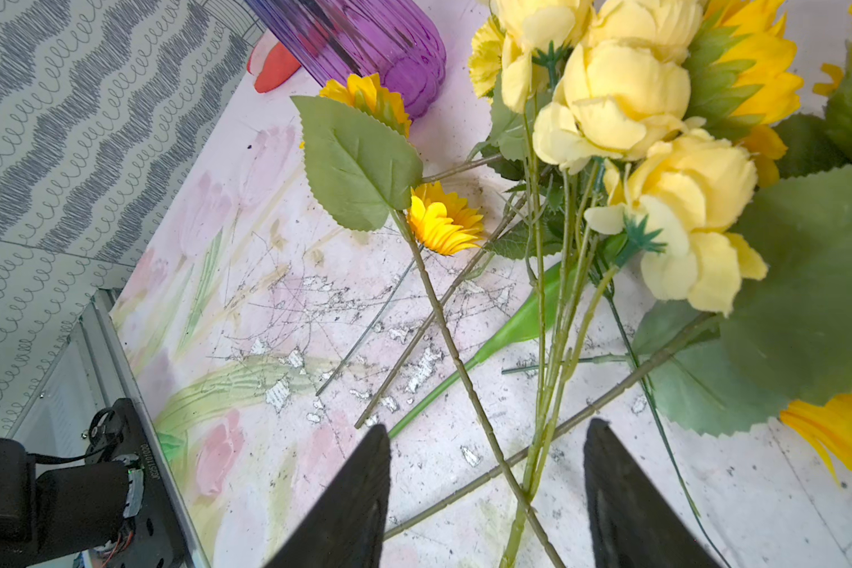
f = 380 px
**Determine if the end effector, advanced 70 mm along its pointing direction, would still be short of the stem located at x=398, y=215. (Y/N)**
Y

**Is the stem located at x=398, y=215 on the left or right of the gripper as seen in the photo?**
left

